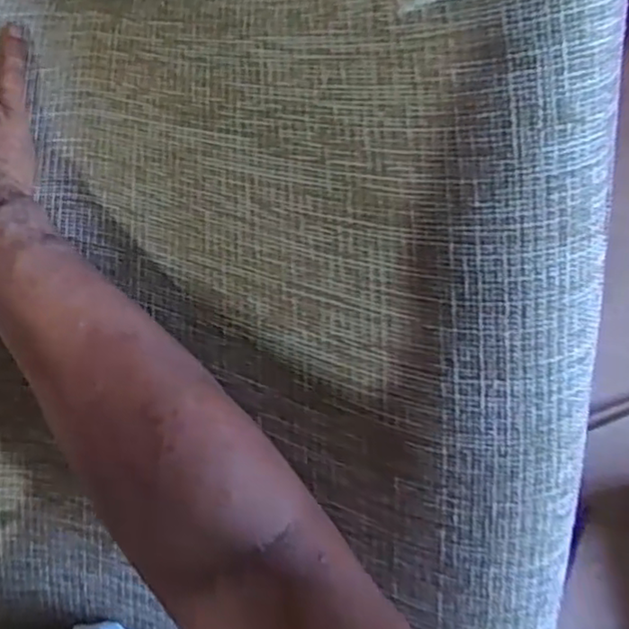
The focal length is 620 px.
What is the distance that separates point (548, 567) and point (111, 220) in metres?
0.28

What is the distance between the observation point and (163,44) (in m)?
0.35

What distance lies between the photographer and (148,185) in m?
0.35

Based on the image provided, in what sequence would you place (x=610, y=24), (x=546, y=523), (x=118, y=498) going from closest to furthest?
1. (x=610, y=24)
2. (x=118, y=498)
3. (x=546, y=523)

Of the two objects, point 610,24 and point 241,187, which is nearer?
point 610,24

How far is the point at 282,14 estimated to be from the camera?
31.3 cm

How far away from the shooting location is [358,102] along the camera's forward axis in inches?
11.81

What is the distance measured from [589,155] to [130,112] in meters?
0.24

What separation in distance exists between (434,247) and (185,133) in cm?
15.1

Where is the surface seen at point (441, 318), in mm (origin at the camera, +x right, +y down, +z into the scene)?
(51, -3, 306)

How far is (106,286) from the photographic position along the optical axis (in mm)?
323

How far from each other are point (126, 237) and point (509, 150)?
21.0 centimetres

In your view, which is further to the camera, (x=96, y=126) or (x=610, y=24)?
(x=96, y=126)

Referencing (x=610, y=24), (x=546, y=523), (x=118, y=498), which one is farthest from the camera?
(x=546, y=523)

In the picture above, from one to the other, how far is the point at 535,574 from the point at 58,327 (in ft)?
0.82

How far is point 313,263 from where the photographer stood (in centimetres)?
32.6

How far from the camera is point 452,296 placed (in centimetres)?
30.2

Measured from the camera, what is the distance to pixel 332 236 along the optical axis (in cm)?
31.9

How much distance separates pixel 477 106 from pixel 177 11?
0.19m

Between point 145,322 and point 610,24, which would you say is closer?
point 610,24

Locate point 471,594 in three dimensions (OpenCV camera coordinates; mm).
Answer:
(63, 122, 347)

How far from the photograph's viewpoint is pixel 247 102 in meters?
0.33

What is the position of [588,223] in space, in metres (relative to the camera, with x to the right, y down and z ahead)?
(0.109, -0.043, 0.296)
